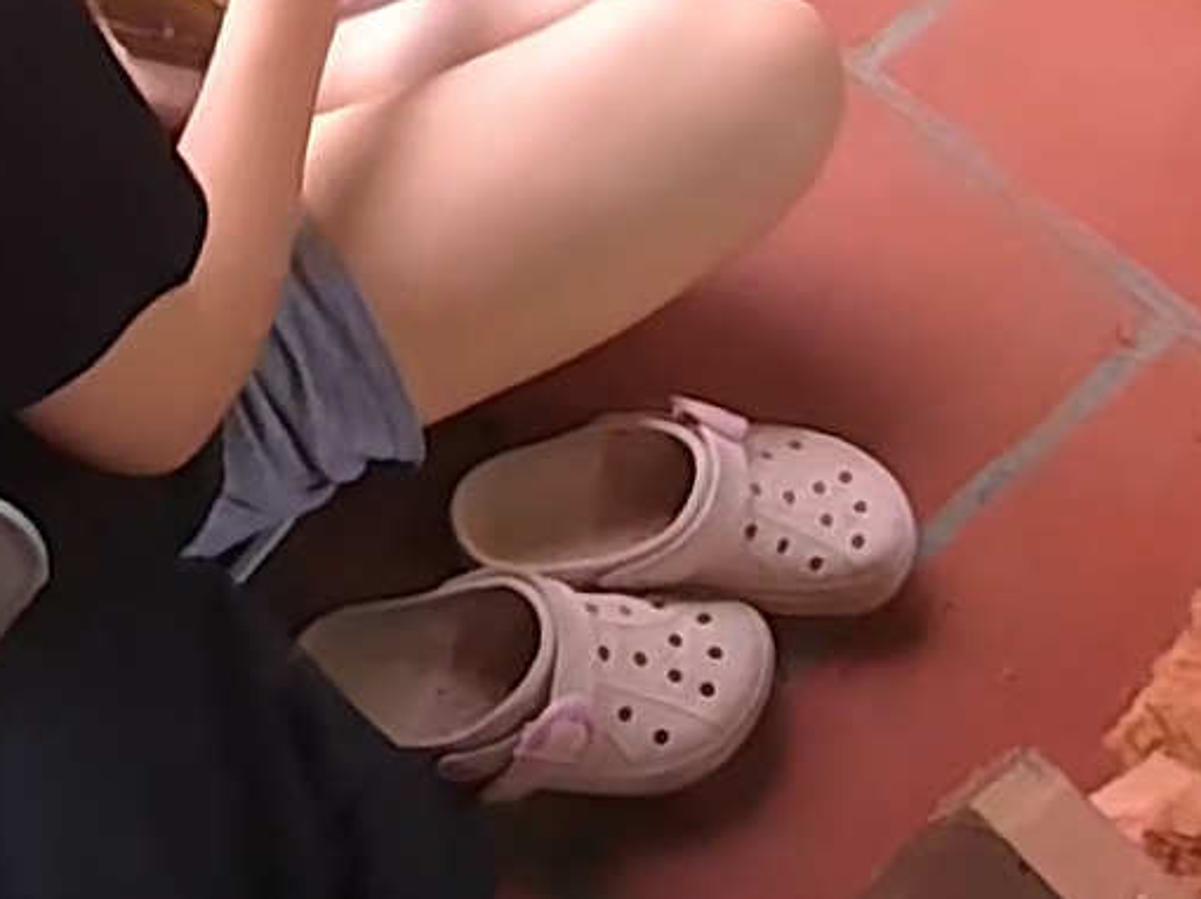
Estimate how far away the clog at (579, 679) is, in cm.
79.5
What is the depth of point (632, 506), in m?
0.79
